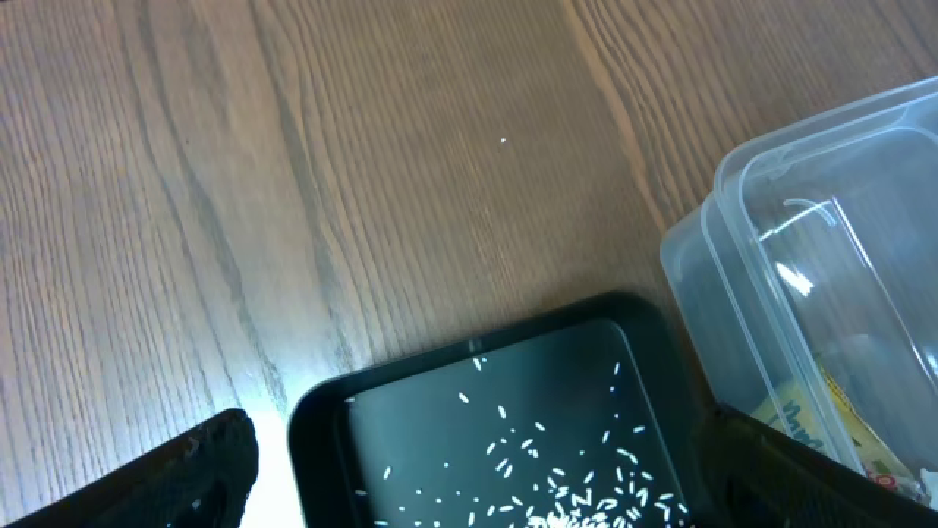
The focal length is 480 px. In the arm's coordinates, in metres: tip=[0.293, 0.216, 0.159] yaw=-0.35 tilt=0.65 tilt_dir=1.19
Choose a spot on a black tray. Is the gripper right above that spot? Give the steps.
Black tray: at (386, 418)
Spot straight below the gripper: (463, 388)
Gap right in the image ≈ -0.042 m
Gap up in the image ≈ -0.016 m
Image right, in the arm's axes = (cos(yaw), sin(yaw)) = (cos(-0.35), sin(-0.35)) = (0.939, -0.343)
Image up, in the arm's axes = (-sin(yaw), cos(yaw)) = (0.343, 0.939)
Move = gap right · image right + gap up · image up = -0.042 · (0.939, -0.343) + (-0.016) · (0.343, 0.939) = (-0.045, -0.001) m
Goal = tip + move = (0.293, 0.216) + (-0.045, -0.001) = (0.248, 0.215) m
Distance to move = √((-0.045)² + (-0.001)²) = 0.045 m
Lined up (within 0.02 m)? 0.045 ≥ 0.02, so no
